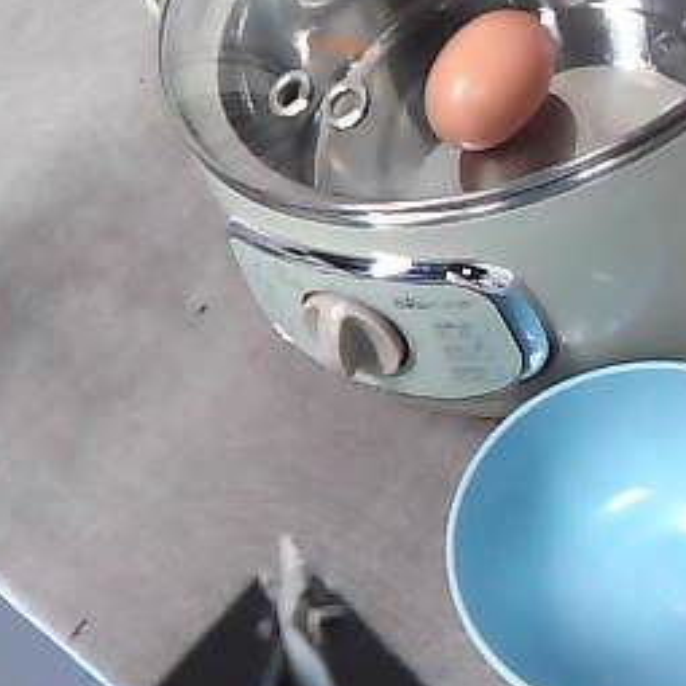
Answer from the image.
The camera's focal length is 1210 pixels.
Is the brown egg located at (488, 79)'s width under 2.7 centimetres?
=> No.
